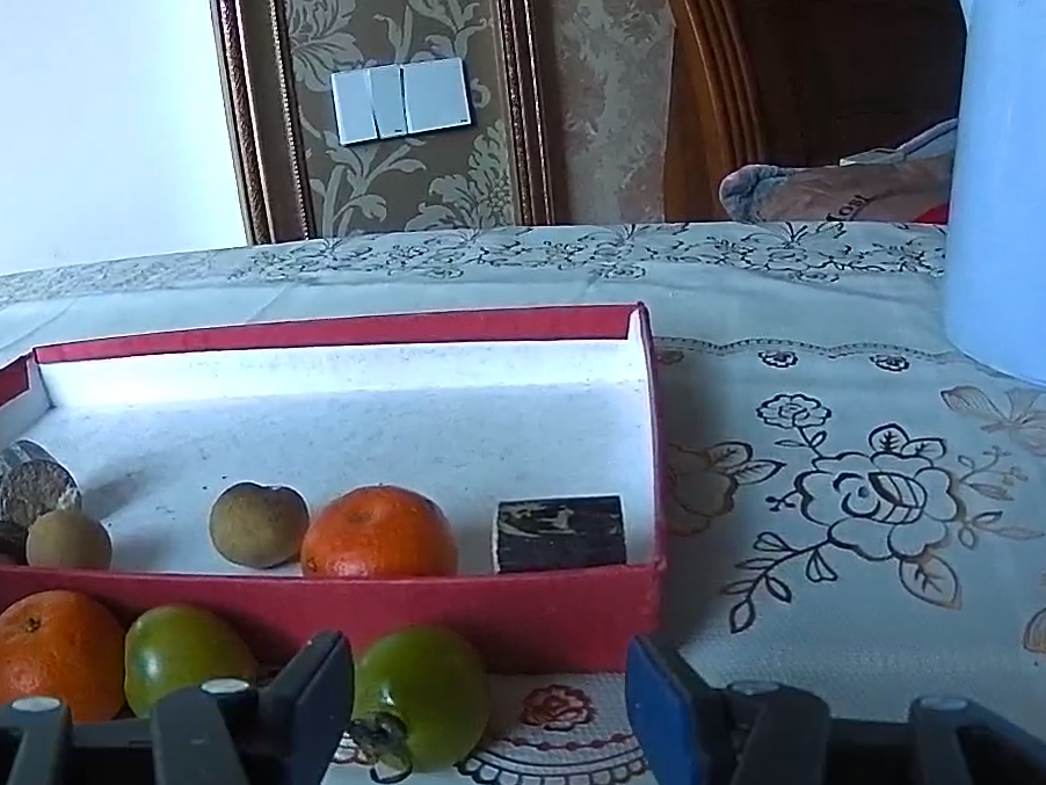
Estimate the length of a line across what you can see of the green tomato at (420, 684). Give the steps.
True size ≈ 3.2 cm
Edges: (420, 626), (420, 770)
Apparent size = 770 − 626 = 144 px
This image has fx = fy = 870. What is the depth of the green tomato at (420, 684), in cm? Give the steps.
Depth = focal length × true size / apparent size = 870 × 3.2 / 144 = 19.3 cm
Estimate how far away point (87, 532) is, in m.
0.26
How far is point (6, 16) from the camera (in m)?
0.80
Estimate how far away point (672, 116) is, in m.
1.21
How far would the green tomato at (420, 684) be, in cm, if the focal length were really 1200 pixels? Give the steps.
Depth = focal length × true size / apparent size = 1200 × 3.2 / 144 = 26.7 cm
